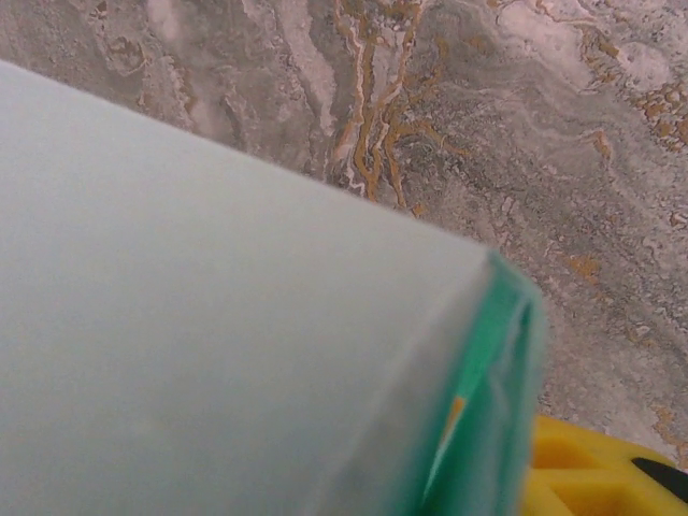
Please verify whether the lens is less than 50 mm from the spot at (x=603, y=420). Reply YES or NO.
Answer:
NO
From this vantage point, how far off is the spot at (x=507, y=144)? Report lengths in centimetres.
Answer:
about 13.8 cm
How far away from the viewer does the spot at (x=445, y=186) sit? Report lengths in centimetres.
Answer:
about 14.2 cm
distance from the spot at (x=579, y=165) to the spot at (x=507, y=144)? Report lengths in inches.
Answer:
about 0.9 in
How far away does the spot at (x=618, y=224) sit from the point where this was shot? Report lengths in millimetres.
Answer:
about 127 mm
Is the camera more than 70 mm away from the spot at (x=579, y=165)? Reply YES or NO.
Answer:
YES
